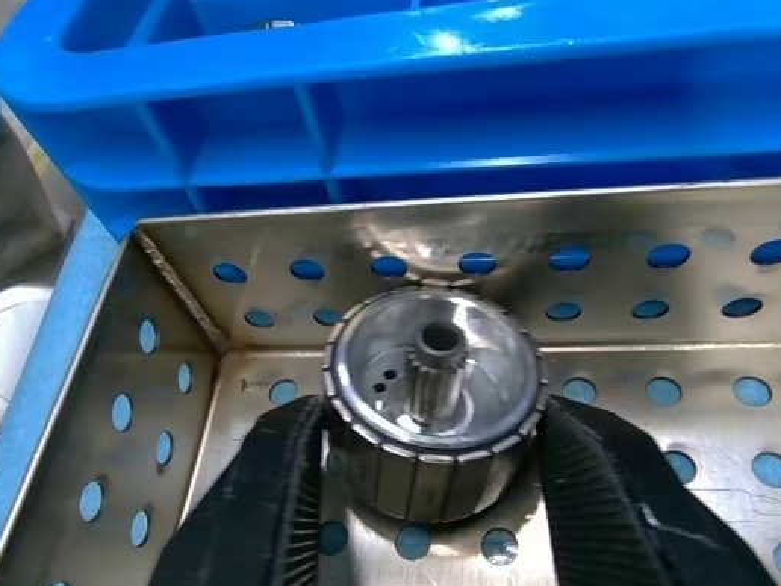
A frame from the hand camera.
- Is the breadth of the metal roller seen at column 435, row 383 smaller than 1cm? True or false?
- False.
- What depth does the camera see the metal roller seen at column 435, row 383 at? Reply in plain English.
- The camera is separated from the metal roller seen at column 435, row 383 by 8.7cm.
